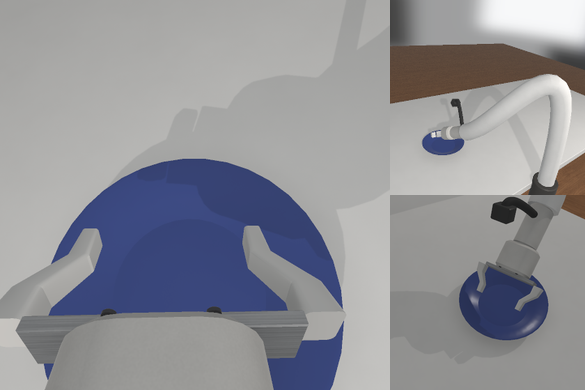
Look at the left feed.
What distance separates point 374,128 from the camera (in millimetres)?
209

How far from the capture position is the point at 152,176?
0.198m

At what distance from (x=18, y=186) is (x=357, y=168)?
26.3 centimetres

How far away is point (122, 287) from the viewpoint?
0.617 feet

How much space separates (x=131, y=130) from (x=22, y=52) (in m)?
0.172

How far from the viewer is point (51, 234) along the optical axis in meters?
0.216

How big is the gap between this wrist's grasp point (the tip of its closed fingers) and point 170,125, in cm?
11.8

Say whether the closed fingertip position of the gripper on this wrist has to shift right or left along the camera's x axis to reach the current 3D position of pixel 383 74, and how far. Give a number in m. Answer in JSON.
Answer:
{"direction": "right", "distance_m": 0.160}

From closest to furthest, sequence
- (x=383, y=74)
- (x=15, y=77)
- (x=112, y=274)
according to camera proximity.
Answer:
(x=112, y=274), (x=383, y=74), (x=15, y=77)

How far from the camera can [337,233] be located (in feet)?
0.606

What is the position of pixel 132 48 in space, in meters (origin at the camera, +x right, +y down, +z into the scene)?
(-0.061, -0.142, 0.279)

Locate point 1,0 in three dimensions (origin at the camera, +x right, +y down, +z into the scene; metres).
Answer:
(-0.233, -0.233, 0.345)

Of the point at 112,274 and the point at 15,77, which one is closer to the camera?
the point at 112,274

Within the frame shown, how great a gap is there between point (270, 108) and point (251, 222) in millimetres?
100

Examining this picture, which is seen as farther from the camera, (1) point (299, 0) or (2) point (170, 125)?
(1) point (299, 0)

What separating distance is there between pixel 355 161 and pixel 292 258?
88mm

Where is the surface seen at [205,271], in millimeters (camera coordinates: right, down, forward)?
(6, 49, 184)

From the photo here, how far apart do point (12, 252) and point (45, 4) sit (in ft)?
0.945

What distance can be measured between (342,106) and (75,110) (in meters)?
0.225

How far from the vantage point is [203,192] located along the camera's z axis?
19.6cm

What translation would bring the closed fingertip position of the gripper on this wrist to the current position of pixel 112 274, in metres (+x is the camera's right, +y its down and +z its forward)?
(-0.043, 0.031, 0.042)

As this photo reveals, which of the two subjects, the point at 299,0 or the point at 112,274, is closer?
the point at 112,274

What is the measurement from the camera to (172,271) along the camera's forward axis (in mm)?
187

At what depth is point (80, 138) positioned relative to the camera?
24.6 cm

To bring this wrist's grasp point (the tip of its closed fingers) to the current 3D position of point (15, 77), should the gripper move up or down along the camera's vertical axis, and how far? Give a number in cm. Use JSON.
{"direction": "up", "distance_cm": 14.0}

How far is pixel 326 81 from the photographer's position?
9.07 inches

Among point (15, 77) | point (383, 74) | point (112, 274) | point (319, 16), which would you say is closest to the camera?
point (112, 274)
